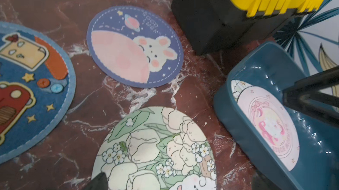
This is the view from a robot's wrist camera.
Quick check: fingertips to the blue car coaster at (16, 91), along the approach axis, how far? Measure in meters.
Approx. 0.099 meters.
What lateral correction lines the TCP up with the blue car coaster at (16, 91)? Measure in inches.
7.9 inches left or so.
